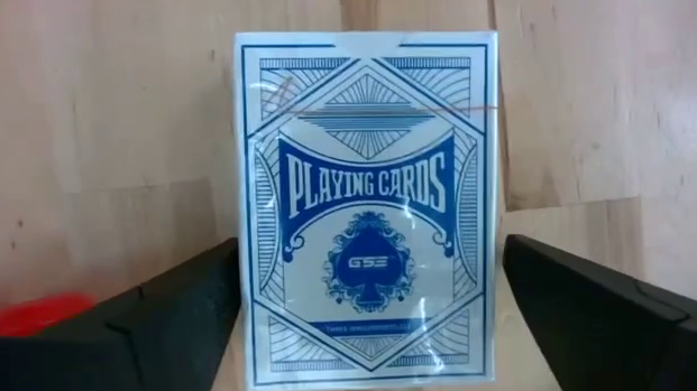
1. What depth does the camera see the spot at pixel 127,124 at? Reply in plain English.
It's roughly 9.9 centimeters from the lens.
2. I want to know how far the blue playing-card pack @ 368,208 is from the camera. Reply in plain English.
Roughly 8.4 centimeters from the viewpoint.
3. Give the 3D distance separating the spot at pixel 332,123 and the blue playing-card pack @ 368,208. Reply in plain English.
approx 2.1 centimeters
